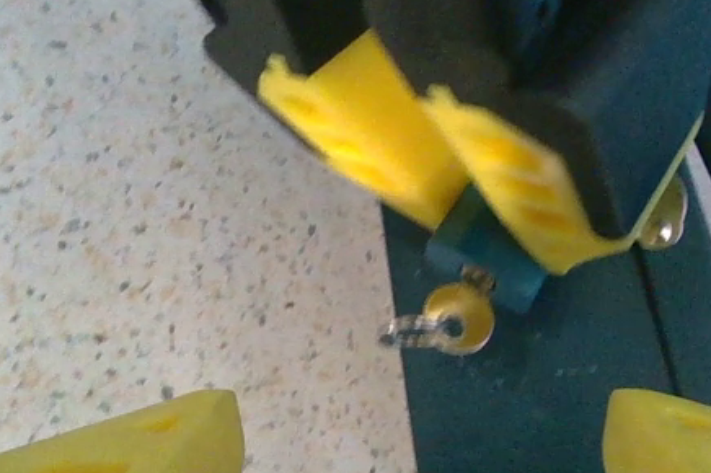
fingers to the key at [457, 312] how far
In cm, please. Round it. 3
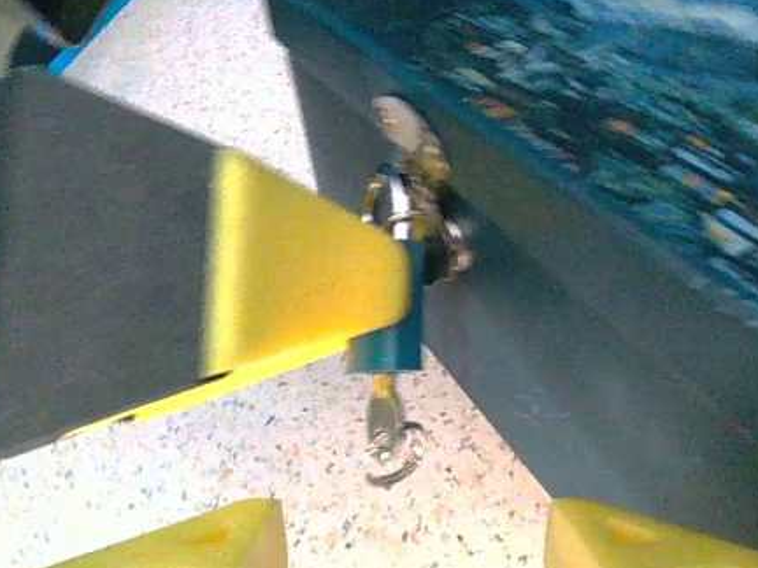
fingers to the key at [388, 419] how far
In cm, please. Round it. 4
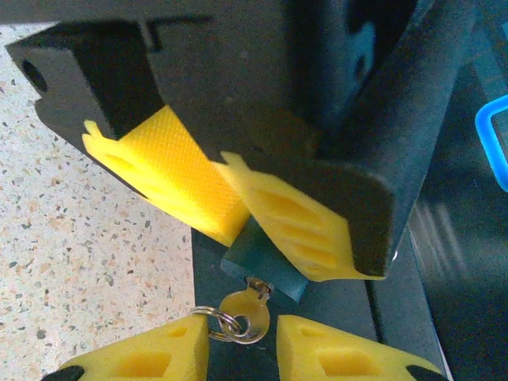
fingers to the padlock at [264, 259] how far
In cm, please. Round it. 2
